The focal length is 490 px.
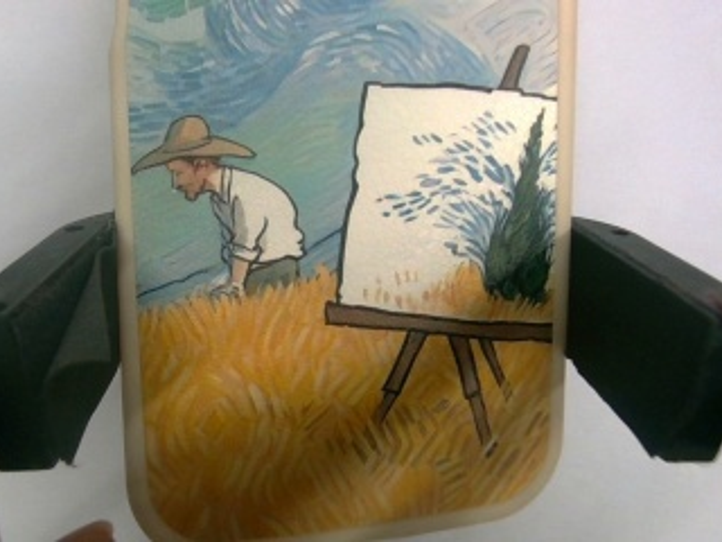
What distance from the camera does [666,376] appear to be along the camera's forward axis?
0.075 m

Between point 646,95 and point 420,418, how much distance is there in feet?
0.643

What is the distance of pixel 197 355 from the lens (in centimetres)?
7.2

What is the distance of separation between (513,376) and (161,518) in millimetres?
62

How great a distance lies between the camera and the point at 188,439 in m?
0.073

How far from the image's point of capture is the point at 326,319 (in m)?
0.076

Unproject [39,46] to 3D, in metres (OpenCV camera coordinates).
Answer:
(-0.085, -0.060, 0.123)

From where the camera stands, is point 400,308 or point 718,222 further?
point 718,222

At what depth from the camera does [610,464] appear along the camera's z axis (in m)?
0.152

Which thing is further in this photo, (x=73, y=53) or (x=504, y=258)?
(x=73, y=53)

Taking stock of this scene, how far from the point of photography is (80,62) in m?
0.125

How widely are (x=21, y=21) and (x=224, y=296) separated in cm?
11.1

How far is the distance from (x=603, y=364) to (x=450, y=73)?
5.5cm

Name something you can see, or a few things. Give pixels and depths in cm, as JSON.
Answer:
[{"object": "phone case", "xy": [339, 281], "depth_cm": 7.7}]

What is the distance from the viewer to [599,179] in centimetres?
18.7

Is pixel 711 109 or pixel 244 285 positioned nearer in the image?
pixel 244 285

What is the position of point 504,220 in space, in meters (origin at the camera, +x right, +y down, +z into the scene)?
(0.024, -0.008, 0.084)

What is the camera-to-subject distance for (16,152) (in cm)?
11.3
